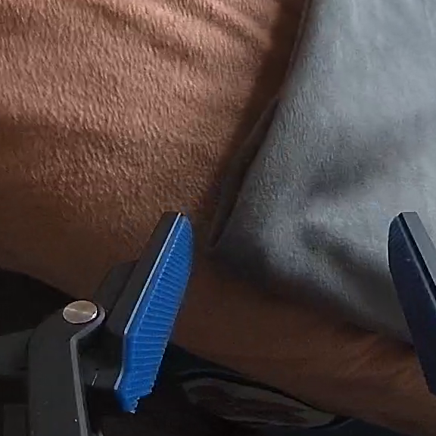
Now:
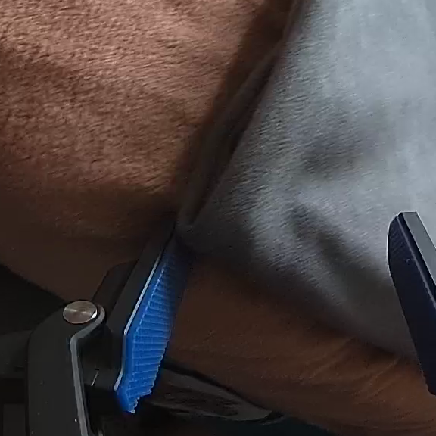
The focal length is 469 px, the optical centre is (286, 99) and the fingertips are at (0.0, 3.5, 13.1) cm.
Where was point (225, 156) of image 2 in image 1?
[237, 188]
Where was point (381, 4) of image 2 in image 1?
[388, 25]
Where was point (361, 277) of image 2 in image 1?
[375, 281]
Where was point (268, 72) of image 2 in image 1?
[274, 110]
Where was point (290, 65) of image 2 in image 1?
[290, 103]
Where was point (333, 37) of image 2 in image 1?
[331, 71]
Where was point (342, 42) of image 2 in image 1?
[342, 73]
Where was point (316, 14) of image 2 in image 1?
[314, 51]
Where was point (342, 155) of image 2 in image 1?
[349, 175]
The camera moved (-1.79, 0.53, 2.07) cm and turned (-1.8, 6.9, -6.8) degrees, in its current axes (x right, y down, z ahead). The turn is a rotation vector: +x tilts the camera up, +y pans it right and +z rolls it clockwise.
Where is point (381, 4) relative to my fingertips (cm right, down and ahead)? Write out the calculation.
In image 1: (388, 25)
Lens distortion: small
Corrected for the turn = (388, 25) rotated by (1.8, -6.9, 6.8) degrees = (339, 21)
Parallax in x = 339 - 381 = -42 px
Pixels from centre = 339 - 286 = 53 px
Depth = (focal length * move right - pixels from centre * move ahead) / parallax = (469 * (-1.79) - 53 * 2.07) / (-42) = (-839.51 - 109.71) / (-42) = -949.22 / (-42) = 22.6 cm
Right of the camera ≈ 4.7 cm
Down from the camera ≈ -4.7 cm
From the fingertips = (right, down, depth) - fingertips = (4.7, -4.7, 22.6) - (0.0, 3.5, 13.1) = (4.7, -8.2, 9.5) cm
If I closed now, would that point be between the fingertips? no
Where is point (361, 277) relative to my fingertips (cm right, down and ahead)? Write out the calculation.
In image 1: (375, 281)
Lens distortion: significant, but it mostly cancels in the depth
Corrected for the turn = (375, 281) rotated by (1.8, -6.9, 6.8) degrees = (296, 268)
Parallax in x = 296 - 361 = -65 px
Pixels from centre = 296 - 286 = 10 px
Depth = (focal length * move right - pixels from centre * move ahead) / parallax = (469 * (-1.79) - 10 * 2.07) / (-65) = (-839.51 - 20.7) / (-65) = -860.21 / (-65) = 13.2 cm
Right of the camera ≈ 2.2 cm
Down from the camera ≈ 5.3 cm
From the fingertips = (right, down, depth) - fingertips = (2.2, 5.3, 13.2) - (0.0, 3.5, 13.1) = (2.2, 1.8, 0.1) cm
If I closed now, would that point be between the fingertips? no
